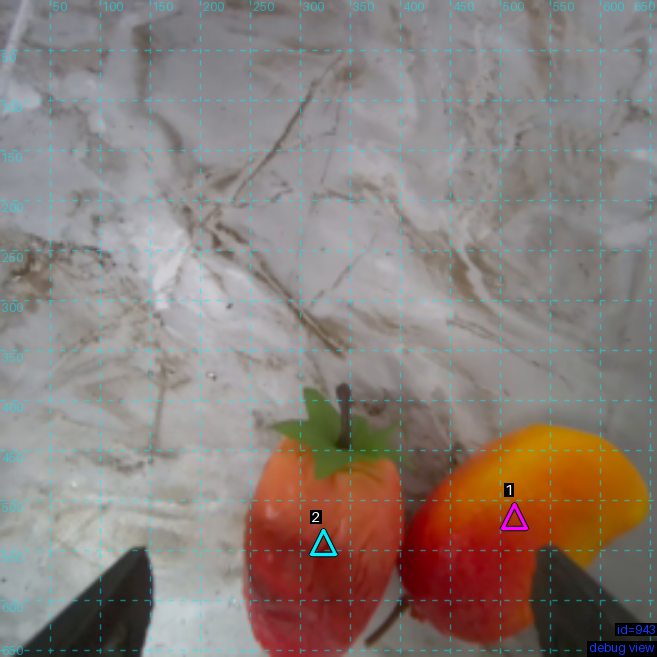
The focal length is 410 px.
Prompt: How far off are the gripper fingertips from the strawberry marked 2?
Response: approximately 1.9cm

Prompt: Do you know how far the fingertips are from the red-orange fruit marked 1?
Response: approximately 5.8cm

